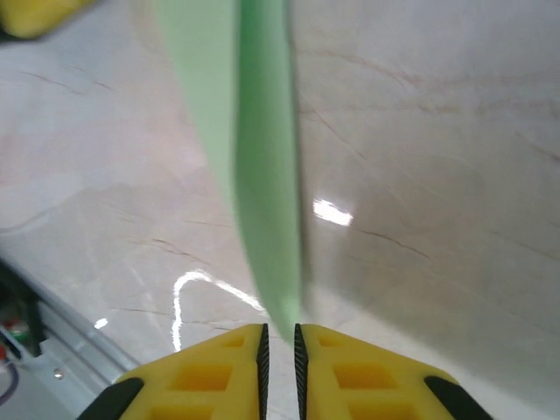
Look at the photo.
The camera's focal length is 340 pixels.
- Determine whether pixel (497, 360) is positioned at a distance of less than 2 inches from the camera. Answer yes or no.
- no
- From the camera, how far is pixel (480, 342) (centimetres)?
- Looks like 8.7 centimetres.
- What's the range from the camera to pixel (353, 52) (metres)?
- The depth is 0.083 metres.
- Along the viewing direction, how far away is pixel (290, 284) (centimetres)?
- 11.4 centimetres.
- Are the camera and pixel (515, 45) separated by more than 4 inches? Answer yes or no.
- no
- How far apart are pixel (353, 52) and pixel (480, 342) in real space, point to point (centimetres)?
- approx 7.9 centimetres
